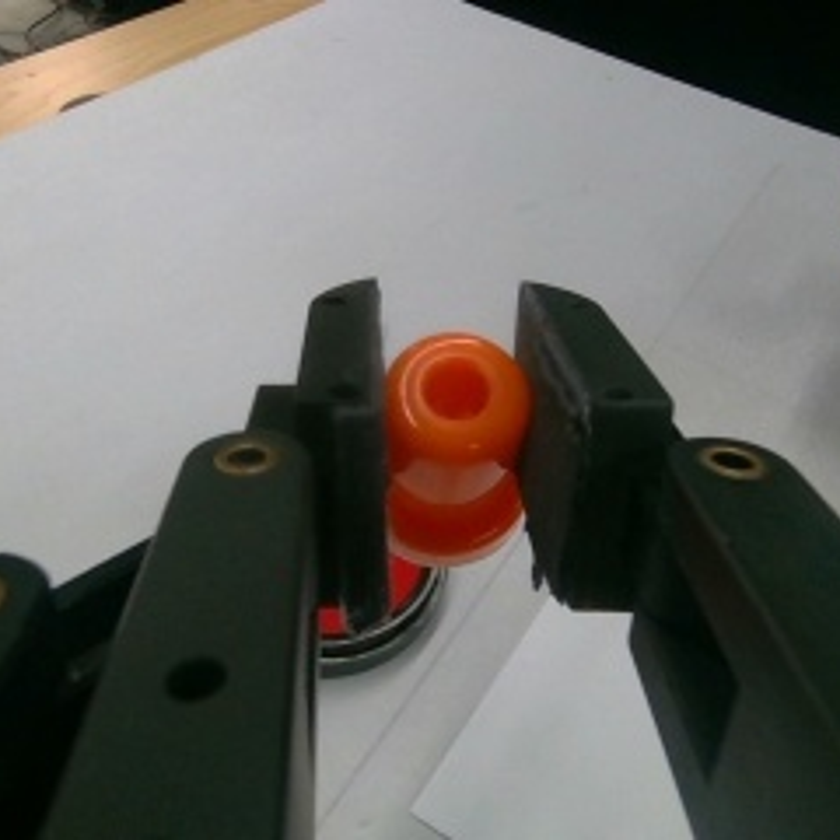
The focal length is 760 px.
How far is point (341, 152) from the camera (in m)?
0.369
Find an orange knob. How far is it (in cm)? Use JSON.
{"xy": [453, 383], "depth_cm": 9.7}
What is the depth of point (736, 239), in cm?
35.6
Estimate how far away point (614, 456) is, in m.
0.077
